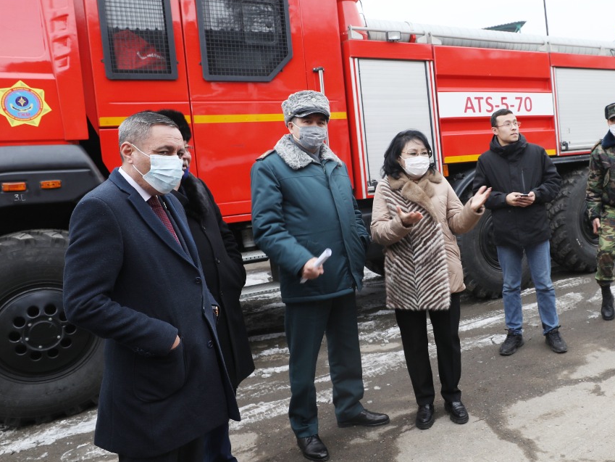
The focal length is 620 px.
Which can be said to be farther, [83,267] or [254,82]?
[254,82]

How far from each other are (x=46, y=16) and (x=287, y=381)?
2.80m

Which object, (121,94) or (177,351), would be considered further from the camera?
(121,94)

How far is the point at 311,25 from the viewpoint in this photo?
481cm

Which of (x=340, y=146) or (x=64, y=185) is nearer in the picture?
(x=64, y=185)

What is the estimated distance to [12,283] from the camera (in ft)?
12.6

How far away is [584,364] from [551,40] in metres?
3.77

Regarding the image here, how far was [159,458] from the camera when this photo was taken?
82.1 inches

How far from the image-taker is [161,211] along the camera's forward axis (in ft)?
7.33

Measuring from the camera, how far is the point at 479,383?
12.7ft

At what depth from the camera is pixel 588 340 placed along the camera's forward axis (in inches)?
174

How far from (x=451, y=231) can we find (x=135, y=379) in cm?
205

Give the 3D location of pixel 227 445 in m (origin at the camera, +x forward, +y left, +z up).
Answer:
(2.99, 0.37, -1.01)

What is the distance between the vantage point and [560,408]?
11.1 ft

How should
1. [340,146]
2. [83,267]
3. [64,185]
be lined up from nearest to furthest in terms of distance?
[83,267] → [64,185] → [340,146]

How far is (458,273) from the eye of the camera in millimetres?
3395

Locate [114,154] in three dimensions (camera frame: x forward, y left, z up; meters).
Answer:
(4.19, 1.24, 0.50)

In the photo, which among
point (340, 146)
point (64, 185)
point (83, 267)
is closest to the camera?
point (83, 267)

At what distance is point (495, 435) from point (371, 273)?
490 centimetres

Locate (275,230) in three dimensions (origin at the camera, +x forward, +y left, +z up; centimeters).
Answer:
(304, 15, 0)

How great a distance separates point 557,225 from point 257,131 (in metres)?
3.37

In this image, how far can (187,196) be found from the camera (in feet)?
9.41

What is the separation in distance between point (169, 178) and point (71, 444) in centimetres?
222
